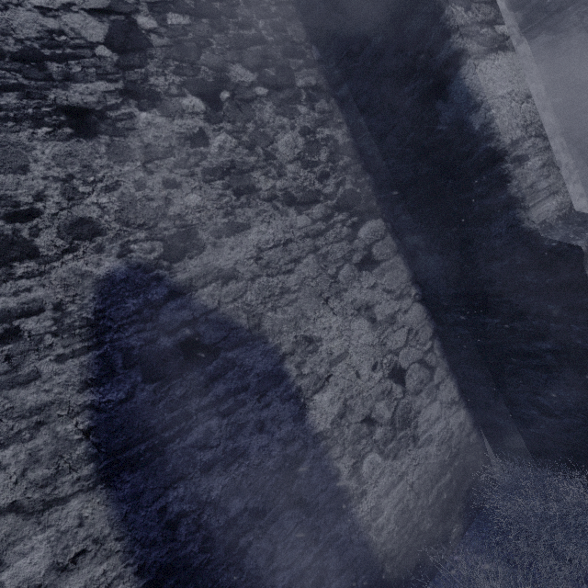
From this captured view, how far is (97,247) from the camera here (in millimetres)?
1791

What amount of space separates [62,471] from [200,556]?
97 cm

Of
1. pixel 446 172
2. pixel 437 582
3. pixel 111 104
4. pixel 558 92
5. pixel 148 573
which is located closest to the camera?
pixel 148 573

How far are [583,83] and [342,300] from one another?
18.5ft

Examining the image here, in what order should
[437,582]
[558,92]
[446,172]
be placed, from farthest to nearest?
[558,92], [437,582], [446,172]

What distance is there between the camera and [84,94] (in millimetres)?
1874

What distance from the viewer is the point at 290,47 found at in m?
2.64

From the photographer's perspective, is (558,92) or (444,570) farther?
(558,92)

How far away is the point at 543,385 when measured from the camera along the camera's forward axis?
2334 mm

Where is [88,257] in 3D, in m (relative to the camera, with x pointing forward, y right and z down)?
(1.76, -1.23, -0.22)

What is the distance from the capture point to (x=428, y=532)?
8.43 ft

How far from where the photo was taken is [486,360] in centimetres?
266

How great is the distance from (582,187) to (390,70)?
4731 mm

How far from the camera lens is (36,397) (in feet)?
5.17

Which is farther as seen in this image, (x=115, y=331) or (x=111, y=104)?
(x=111, y=104)

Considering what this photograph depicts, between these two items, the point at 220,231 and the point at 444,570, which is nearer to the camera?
the point at 220,231

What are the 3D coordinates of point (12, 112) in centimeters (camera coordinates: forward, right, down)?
(170, -163, -105)

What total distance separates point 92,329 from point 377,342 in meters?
2.12

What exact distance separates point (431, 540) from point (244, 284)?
108 inches

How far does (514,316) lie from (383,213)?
1394 millimetres

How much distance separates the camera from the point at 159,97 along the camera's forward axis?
2.07 metres

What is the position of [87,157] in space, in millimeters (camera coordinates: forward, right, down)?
(1832, -1285, -850)

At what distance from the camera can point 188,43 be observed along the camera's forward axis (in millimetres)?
2223
